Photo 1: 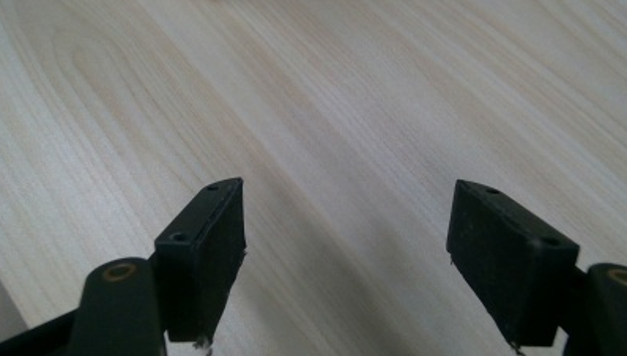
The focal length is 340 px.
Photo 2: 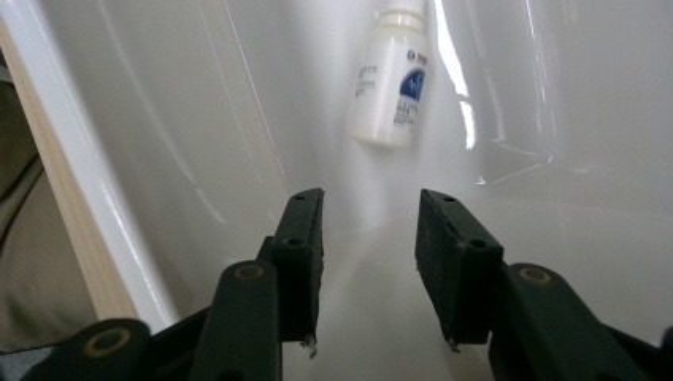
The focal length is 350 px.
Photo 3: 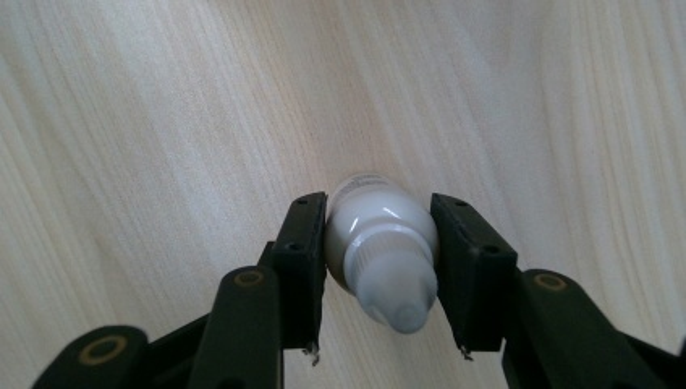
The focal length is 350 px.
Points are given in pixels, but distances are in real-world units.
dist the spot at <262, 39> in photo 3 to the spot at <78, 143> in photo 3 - 8.1 cm.
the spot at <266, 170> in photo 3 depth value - 13.9 cm.
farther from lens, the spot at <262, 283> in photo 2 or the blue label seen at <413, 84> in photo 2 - The blue label seen at <413, 84> in photo 2.
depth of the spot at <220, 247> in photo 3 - 14.4 cm.
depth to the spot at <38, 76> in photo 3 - 12.9 cm.
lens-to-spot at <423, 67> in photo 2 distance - 18.8 cm.
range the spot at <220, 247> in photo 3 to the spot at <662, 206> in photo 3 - 18.7 cm.
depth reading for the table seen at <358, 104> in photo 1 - 14.7 cm.
